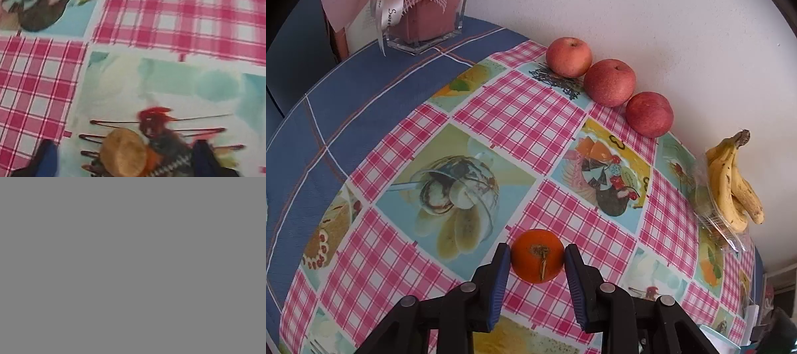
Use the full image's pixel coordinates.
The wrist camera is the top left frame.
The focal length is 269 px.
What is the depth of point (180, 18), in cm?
17.5
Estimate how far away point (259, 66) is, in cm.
15.1
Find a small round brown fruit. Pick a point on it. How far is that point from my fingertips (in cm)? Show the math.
Where the fingertips would meet: at (124, 149), depth ≈ 12.9 cm
Small round brown fruit: at (124, 154), depth ≈ 12.7 cm
Forward = object depth - fingertip depth = 12.7 - 12.9 = -0.2 cm
Right of the fingertips ≈ 0.0 cm
Down from the fingertips ≈ 0.2 cm
Straight-line distance = √(forward² + right² + down²) = √((-0.2)² + 0.0² + 0.2²) = 0.3 cm
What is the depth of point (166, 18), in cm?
17.7
